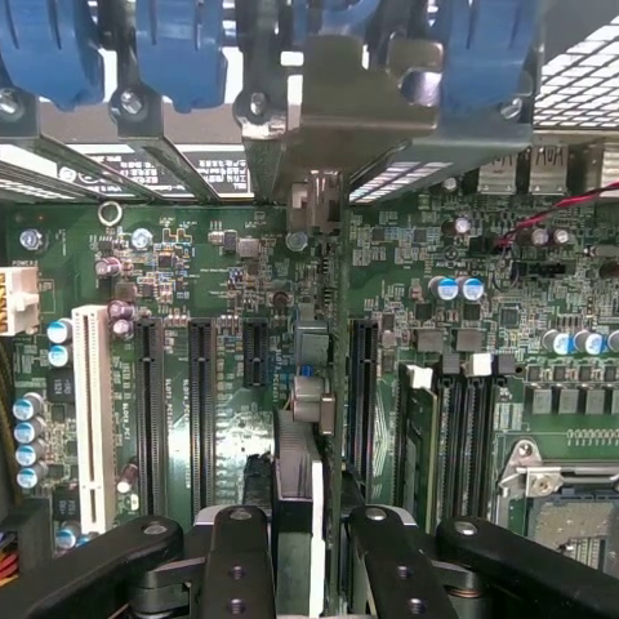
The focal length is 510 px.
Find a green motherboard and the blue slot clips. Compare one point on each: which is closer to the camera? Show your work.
Green motherboard: at (209, 246), depth ≈ 19.1 cm
Blue slot clips: at (54, 53), depth ≈ 6.8 cm
Comparison: 6.8 < 19.1
Answer: blue slot clips
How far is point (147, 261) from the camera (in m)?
0.191
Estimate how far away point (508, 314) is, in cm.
19.5
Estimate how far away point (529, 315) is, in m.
0.195
